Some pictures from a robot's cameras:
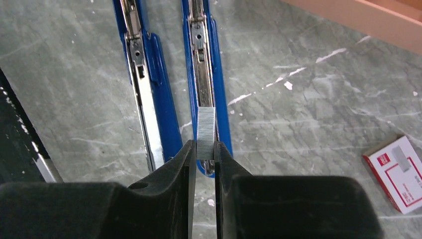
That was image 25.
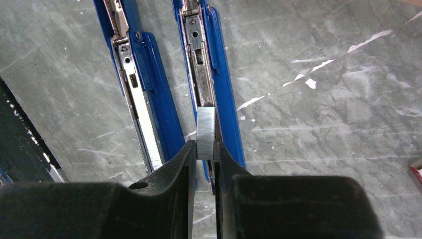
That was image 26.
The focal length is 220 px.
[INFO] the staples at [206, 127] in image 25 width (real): 1.2 cm
